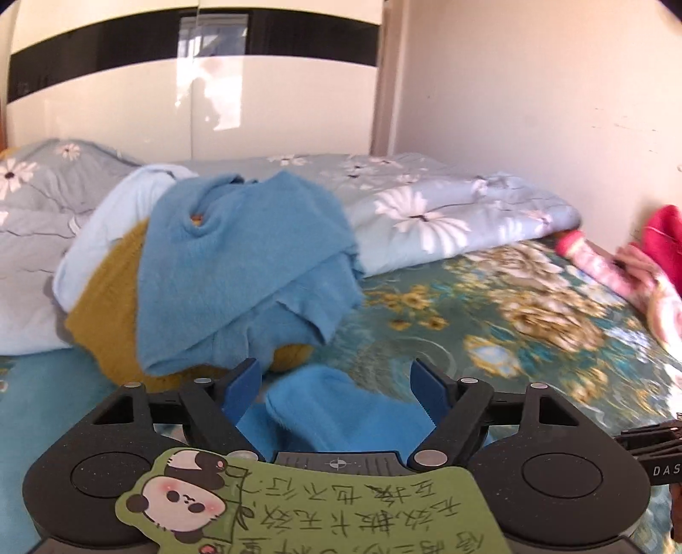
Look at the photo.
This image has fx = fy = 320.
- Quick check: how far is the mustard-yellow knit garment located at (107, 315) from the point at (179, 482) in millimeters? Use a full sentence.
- The direct distance between the mustard-yellow knit garment located at (107, 315) and the point at (179, 482) works out to 310 millimetres.
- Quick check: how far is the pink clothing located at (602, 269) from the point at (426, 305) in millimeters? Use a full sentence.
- The direct distance between the pink clothing located at (602, 269) and the point at (426, 305) works out to 549 millimetres.
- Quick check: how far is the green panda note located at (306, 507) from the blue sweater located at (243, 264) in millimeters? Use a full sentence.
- The direct distance between the green panda note located at (306, 507) and the blue sweater located at (243, 264) works out to 247 millimetres.
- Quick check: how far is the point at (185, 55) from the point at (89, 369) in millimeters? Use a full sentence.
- The direct distance between the point at (185, 55) and the point at (89, 369) works out to 1506 millimetres.
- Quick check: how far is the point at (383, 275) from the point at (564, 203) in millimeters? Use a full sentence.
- The direct distance between the point at (383, 275) and the point at (564, 203) works out to 838 millimetres.
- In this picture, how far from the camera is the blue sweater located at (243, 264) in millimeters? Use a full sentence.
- The blue sweater located at (243, 264) is at a depth of 272 millimetres.
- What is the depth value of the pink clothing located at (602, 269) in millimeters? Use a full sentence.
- In this image, the depth of the pink clothing located at (602, 269) is roughly 597 millimetres.
